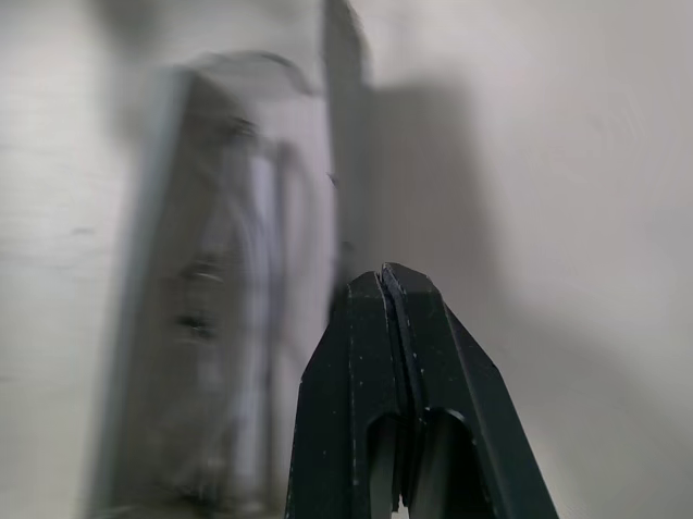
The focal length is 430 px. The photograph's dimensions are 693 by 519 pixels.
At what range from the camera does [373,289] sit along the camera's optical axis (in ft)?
0.264

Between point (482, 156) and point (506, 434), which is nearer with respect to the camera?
point (506, 434)

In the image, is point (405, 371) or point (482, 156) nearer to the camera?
point (405, 371)

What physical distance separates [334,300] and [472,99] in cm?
10.1

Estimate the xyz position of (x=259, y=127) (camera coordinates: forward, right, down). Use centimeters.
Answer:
(12.7, -2.6, -3.9)

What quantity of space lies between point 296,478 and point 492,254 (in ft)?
0.343

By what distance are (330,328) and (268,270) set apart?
4.7cm

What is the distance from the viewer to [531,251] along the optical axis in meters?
0.138

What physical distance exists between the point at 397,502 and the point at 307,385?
2.2 centimetres

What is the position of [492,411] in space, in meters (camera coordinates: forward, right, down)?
(0.061, 0.020, 0.021)

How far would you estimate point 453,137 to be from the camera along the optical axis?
0.153 m

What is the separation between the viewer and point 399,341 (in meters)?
0.070

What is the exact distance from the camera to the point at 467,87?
159 millimetres

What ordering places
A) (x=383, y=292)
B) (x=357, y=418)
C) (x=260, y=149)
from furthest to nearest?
(x=260, y=149) → (x=383, y=292) → (x=357, y=418)

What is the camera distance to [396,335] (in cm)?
7.2

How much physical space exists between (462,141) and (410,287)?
9.2 cm

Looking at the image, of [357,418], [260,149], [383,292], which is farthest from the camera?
[260,149]

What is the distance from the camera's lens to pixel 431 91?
0.520 feet

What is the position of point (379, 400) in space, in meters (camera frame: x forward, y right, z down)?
(0.060, 0.004, 0.020)

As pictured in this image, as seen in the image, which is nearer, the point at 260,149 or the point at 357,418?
the point at 357,418

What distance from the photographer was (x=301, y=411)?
60mm

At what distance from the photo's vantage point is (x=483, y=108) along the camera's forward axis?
0.510 ft

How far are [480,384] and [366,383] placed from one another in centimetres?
1.7
